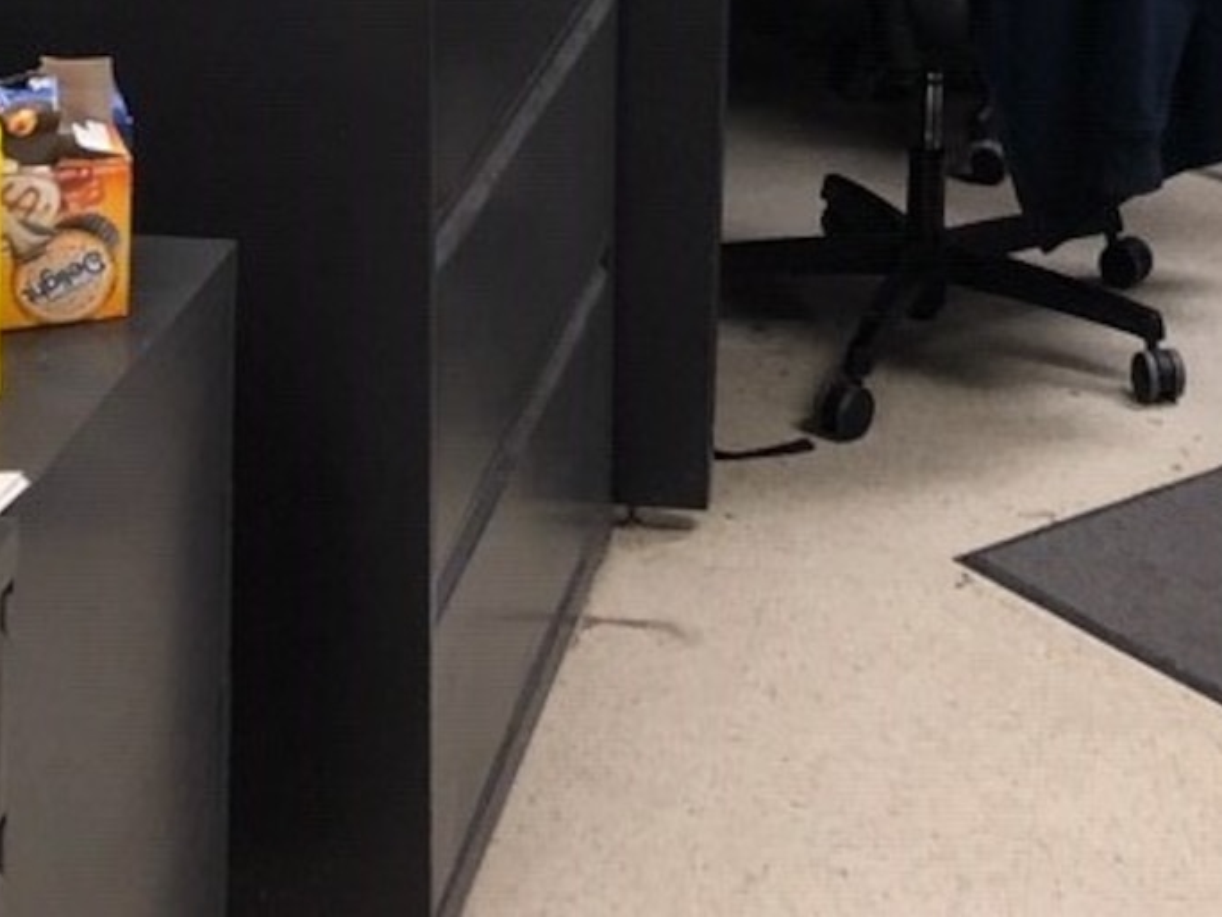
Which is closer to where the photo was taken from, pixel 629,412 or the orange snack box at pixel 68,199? the orange snack box at pixel 68,199
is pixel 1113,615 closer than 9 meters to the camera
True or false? true
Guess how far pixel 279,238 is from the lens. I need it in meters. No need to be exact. about 3.98 meters
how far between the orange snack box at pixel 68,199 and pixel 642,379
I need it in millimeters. about 1720 millimeters
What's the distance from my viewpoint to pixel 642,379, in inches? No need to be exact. about 206 inches
